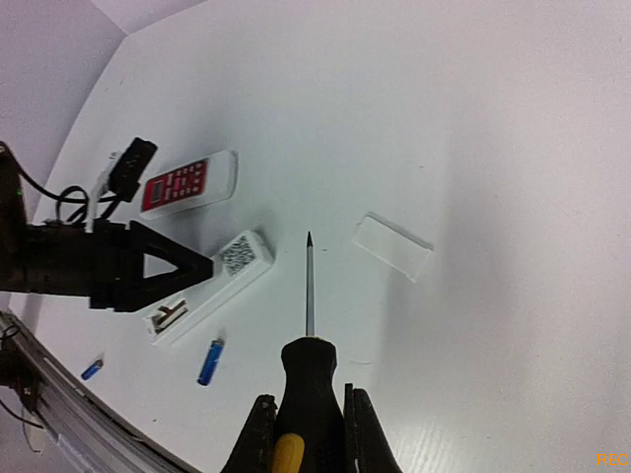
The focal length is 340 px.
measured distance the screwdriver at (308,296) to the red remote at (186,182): 18.6 centimetres
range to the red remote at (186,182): 34.7 centimetres
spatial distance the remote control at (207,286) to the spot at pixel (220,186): 10.1 centimetres
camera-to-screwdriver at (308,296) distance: 26.9 centimetres
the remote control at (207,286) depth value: 28.9 centimetres
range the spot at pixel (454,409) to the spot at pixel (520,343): 6.5 centimetres
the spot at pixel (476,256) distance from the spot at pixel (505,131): 11.5 centimetres
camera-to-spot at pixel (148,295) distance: 23.9 centimetres
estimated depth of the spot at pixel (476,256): 22.9 centimetres
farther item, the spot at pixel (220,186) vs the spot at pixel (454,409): the spot at pixel (220,186)
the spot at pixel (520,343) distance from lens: 19.7 centimetres
